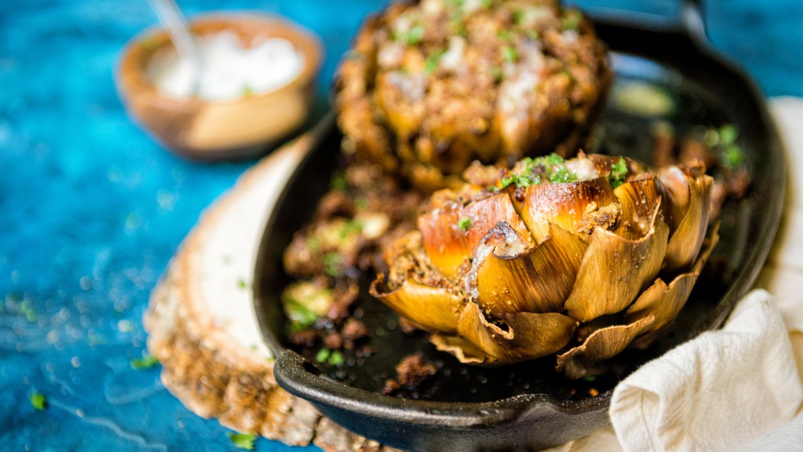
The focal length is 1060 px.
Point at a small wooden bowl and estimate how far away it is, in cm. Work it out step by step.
Pixel: (220, 117)
Edges: (125, 105), (313, 83)
Span in the image = sqrt((313 - 125)^2 + (105 - 83)^2) = 189 px
Physical span ≈ 8.1 cm
Distance from the camera = focal length * physical span / span in the image = 1060 * 8.1 / 189 = 45.4 cm
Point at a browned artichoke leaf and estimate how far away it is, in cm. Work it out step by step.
Pixel: (666, 297)
Edges: (633, 345), (718, 224)
Span in the image = sqrt((718 - 633)^2 + (345 - 224)^2) = 148 px
Physical span ≈ 4.1 cm
Distance from the camera = focal length * physical span / span in the image = 1060 * 4.1 / 148 = 29.4 cm
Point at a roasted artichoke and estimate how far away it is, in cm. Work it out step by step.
Pixel: (552, 259)
Edges: (373, 295), (715, 230)
Span in the image = sqrt((715 - 373)^2 + (295 - 230)^2) = 348 px
Physical span ≈ 9.7 cm
Distance from the camera = focal length * physical span / span in the image = 1060 * 9.7 / 348 = 29.5 cm
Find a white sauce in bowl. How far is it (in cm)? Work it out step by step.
Pixel: (226, 68)
Edges: (147, 75), (303, 62)
Span in the image = sqrt((303 - 147)^2 + (75 - 62)^2) = 157 px
Physical span ≈ 7.2 cm
Distance from the camera = focal length * physical span / span in the image = 1060 * 7.2 / 157 = 48.6 cm
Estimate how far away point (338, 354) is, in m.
0.343
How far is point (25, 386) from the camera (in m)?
0.366
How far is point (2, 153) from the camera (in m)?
0.495
